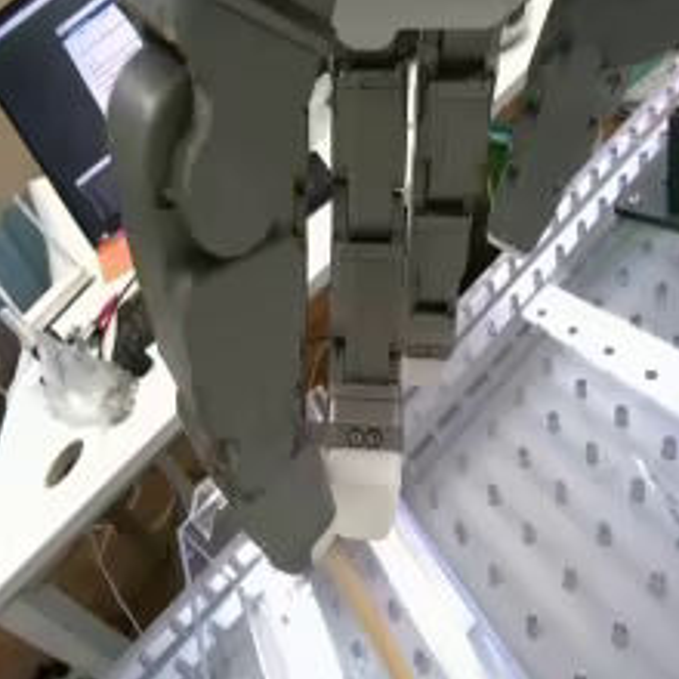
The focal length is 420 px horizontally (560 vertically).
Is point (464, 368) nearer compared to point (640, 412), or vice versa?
point (640, 412)

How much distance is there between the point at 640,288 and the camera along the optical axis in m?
0.281

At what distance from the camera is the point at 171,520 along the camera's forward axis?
1.420m

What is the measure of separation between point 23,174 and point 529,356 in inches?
98.90

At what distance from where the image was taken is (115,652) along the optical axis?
2.264ft

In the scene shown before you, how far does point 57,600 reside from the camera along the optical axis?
2.005 ft

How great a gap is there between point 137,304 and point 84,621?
398 mm

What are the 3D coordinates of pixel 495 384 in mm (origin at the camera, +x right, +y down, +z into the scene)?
(113, 24, 306)

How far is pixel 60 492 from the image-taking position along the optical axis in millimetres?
555

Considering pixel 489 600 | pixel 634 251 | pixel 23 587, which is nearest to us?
pixel 489 600

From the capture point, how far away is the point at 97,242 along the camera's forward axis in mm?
798

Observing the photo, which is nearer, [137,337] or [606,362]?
[606,362]

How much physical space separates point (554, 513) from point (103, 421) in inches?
21.46

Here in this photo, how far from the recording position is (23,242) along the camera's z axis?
194.1 cm

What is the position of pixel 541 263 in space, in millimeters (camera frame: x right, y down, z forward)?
(168, -47, 347)

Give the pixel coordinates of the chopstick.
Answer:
(362,609)

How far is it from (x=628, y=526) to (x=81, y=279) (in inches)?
44.35

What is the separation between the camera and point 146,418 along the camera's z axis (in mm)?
562
